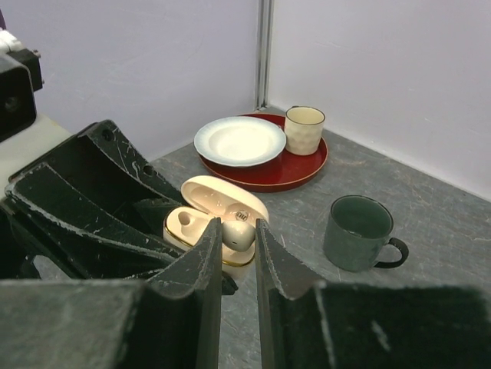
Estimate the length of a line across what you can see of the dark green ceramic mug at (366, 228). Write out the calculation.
Real size: about 11.1 cm
Edges: (366, 197), (366, 269)
Size in the image = 269 - 197 = 72 px
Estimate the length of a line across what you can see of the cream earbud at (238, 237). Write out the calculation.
Real size: about 1.5 cm
Edges: (238, 221), (238, 251)
Size in the image = 251 - 221 = 30 px
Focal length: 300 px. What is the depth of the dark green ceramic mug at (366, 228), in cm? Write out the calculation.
Distance = focal length * real size / size in the image = 300 * 11.1 / 72 = 46.2 cm
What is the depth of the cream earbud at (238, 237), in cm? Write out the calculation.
Distance = focal length * real size / size in the image = 300 * 1.5 / 30 = 15.0 cm
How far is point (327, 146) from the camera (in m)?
0.744
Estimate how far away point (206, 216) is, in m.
0.170
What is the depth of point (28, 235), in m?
0.165
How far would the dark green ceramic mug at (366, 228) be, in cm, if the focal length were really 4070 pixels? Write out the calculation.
Distance = focal length * real size / size in the image = 4070 * 11.1 / 72 = 627.5 cm
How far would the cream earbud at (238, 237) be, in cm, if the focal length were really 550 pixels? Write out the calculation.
Distance = focal length * real size / size in the image = 550 * 1.5 / 30 = 27.5 cm
